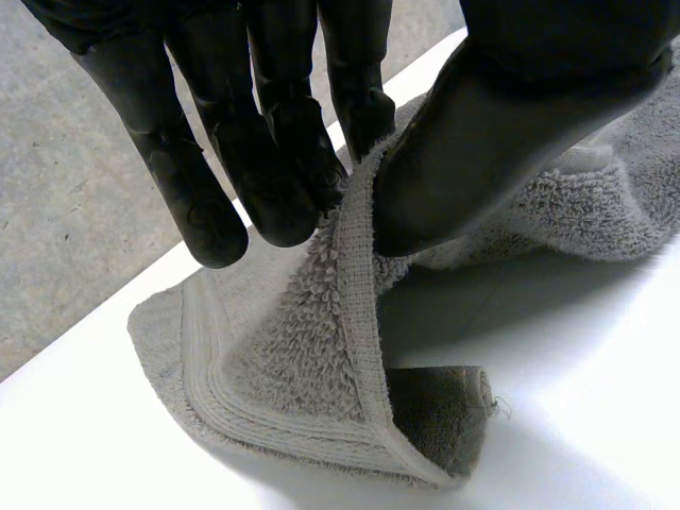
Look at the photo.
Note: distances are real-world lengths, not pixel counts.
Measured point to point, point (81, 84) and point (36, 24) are 76mm apart.
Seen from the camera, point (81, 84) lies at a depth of 548mm.
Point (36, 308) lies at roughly 549mm from the camera.
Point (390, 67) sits 839mm from the camera.
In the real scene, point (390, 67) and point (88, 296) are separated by 683mm, point to point.
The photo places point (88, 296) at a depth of 581mm.
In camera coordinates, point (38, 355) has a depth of 547mm.
